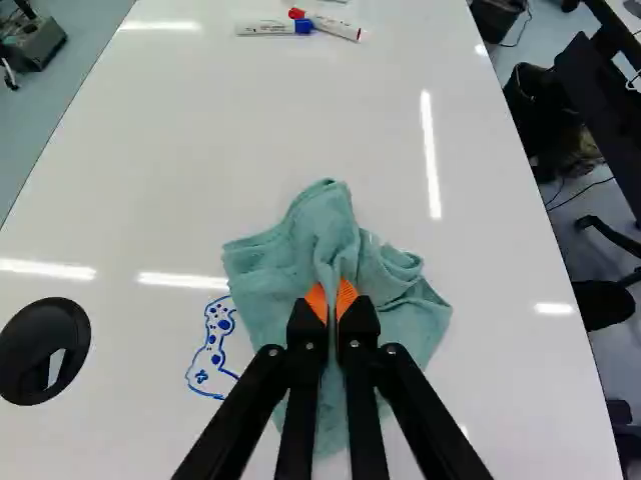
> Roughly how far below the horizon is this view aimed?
67 degrees.
